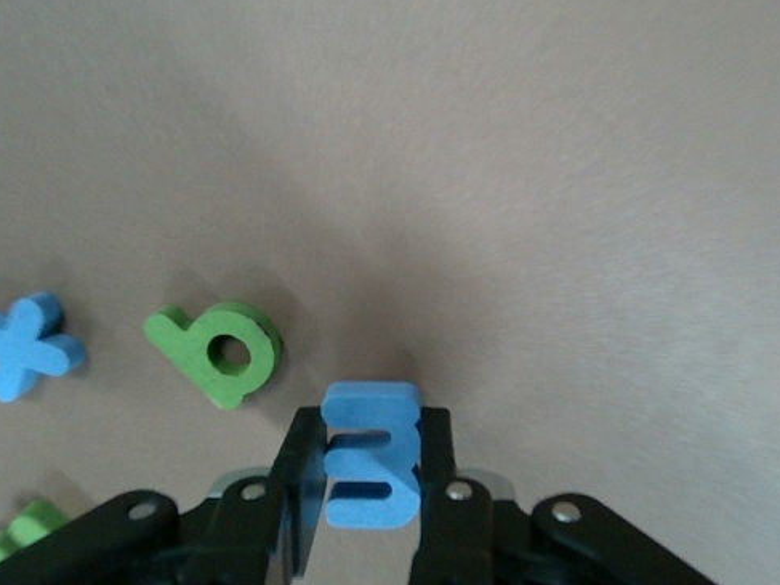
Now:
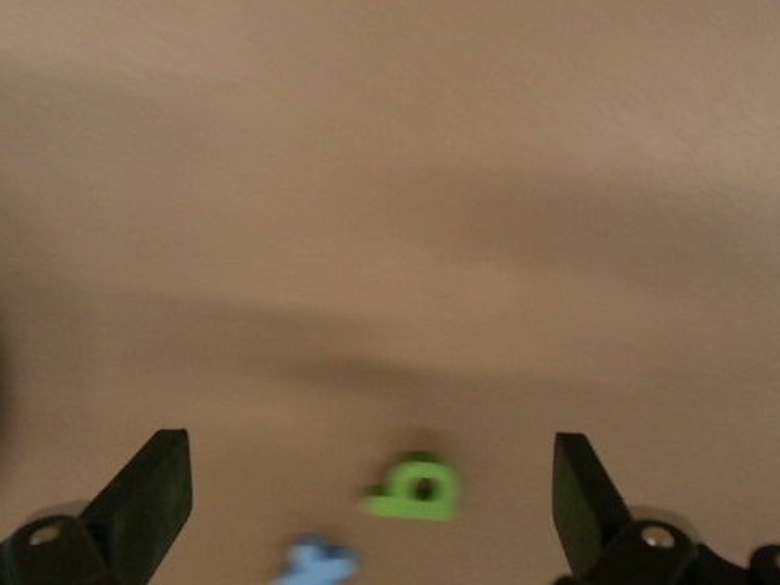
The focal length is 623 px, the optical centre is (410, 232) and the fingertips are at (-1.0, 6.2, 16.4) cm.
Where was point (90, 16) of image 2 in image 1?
out of view
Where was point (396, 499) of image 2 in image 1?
[188, 339]
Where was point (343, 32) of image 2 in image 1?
out of view
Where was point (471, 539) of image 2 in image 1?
[229, 454]
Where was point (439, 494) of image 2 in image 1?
[236, 371]
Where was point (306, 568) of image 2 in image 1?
[12, 328]
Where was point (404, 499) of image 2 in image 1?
[196, 346]
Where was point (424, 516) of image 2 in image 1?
[201, 383]
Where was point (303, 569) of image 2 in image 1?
[8, 328]
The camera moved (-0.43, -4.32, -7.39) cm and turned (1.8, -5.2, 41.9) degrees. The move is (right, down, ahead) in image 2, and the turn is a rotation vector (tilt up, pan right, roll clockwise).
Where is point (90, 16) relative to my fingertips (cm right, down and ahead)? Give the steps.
Match in image 1: out of view, so can't triangulate
Depth ≈ 21.3 cm
Right of the camera ≈ -11.1 cm
Down from the camera ≈ -7.5 cm
From the fingertips = (right, down, depth) − fingertips = (-11.1, -7.5, 21.3) − (-1.0, 6.2, 16.4) = (-10.1, -13.7, 4.9) cm
Between the fingers? no
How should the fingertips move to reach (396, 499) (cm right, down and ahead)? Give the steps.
Match in image 1: (188, 339)
Lens distortion: small
Corrected for the turn = (188, 339) rotated by (-1.8, 5.2, -41.9) degrees = (376, 456)
Shift in y = 456 − 499 = -43 px
Pixels from centre = 456 − 232 = 224 px
Depth = (focal length × move down − pixels from centre × move ahead) / shift = (623 × (-4.32) − 224 × (-7.39)) / (-43) = (-2691.36 − (-1655.36)) / (-43) = -1036 / (-43) = 24.1 cm
Right of the camera = (x − centre x) × depth / focal length = (396 − 410) × 24.1 / 623 = -0.5 cm
Down from the camera = (y − centre y) × depth / focal length = (499 − 232) × 24.1 / 623 = 10.3 cm
From the fingertips = (right, down, depth) − fingertips = (-0.5, 10.3, 24.1) − (-1.0, 6.2, 16.4) = (0.5, 4.1, 7.7) cm
Between the fingers? no
